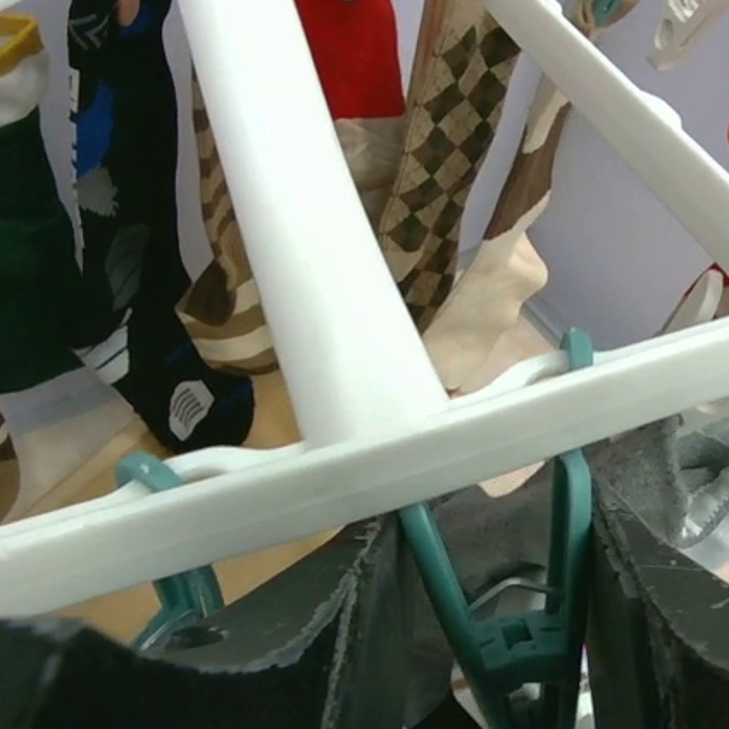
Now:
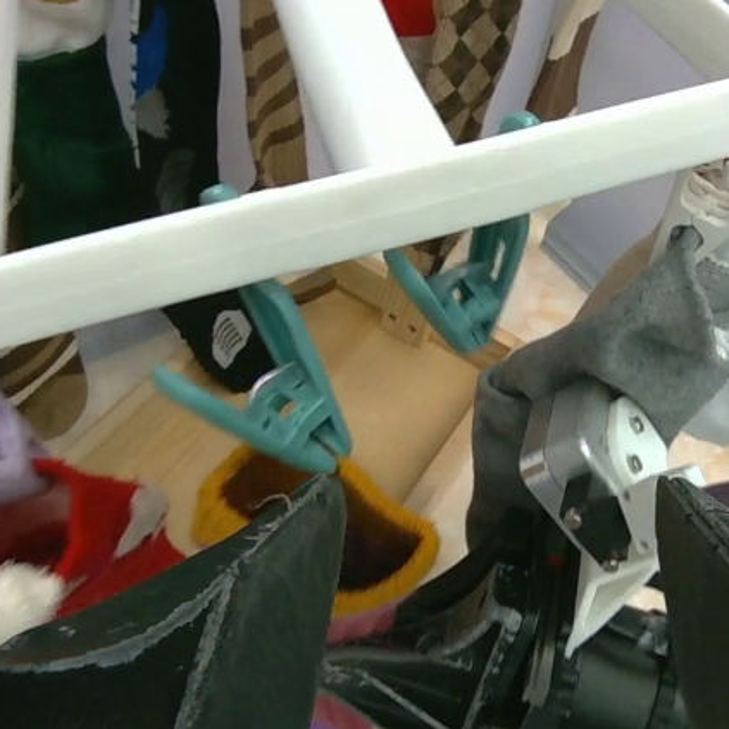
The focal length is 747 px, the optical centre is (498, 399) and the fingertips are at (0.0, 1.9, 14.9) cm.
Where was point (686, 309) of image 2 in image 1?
[662, 503]
